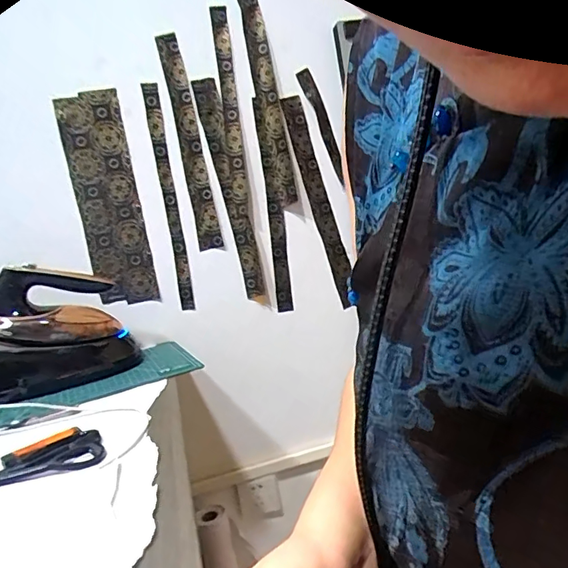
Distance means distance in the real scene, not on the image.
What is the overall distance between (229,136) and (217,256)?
0.245 m

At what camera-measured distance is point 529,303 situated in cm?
13.2

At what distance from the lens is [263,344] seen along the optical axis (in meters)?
1.052

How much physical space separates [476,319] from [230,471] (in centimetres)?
98.1

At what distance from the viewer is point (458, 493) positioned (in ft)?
0.542

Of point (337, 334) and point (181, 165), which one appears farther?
point (337, 334)

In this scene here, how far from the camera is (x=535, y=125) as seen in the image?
0.127m

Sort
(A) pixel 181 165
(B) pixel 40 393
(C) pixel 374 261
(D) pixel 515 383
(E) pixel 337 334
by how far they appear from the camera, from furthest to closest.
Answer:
(E) pixel 337 334 > (A) pixel 181 165 > (B) pixel 40 393 > (C) pixel 374 261 > (D) pixel 515 383

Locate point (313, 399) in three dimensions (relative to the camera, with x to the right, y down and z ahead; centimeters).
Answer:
(6.6, 25.6, 109.0)

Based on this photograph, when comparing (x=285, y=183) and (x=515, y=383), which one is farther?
(x=285, y=183)

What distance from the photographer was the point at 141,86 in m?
0.961

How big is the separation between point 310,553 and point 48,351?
0.685 metres

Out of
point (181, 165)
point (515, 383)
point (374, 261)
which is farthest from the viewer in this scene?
point (181, 165)

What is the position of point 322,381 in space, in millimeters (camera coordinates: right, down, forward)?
(85, 215, 1092)

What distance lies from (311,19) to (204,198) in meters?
0.437

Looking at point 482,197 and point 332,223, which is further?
point 332,223

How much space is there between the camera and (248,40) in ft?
3.284

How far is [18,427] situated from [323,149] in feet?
2.493

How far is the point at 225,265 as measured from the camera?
101.6cm

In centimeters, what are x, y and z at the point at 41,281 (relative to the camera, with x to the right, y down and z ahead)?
(-42.3, -0.5, 85.9)

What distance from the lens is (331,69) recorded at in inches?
41.13

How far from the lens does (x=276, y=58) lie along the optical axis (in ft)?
3.332

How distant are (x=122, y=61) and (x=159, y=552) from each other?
90.5cm
